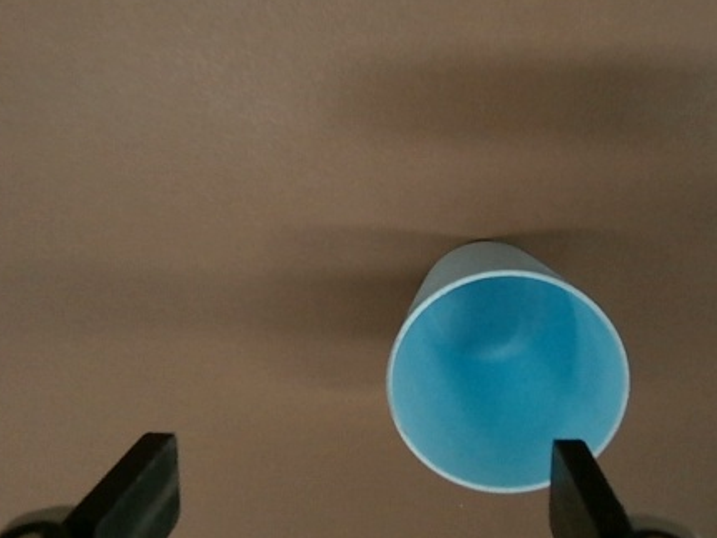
[INFO] point (x=366, y=275) depth (from camera): 28.7 cm
[INFO] point (x=148, y=360) distance from viewpoint: 30.9 cm
[INFO] point (x=573, y=125) observed depth: 26.0 cm
[INFO] point (x=140, y=114) depth from viewpoint: 27.8 cm
[INFO] point (x=623, y=297) ↔ point (x=148, y=360) distance: 21.7 cm
[INFO] point (x=50, y=475) depth: 33.0 cm
[INFO] true distance point (x=366, y=275) to point (x=140, y=114): 11.9 cm
[INFO] camera range to point (x=623, y=297): 27.7 cm
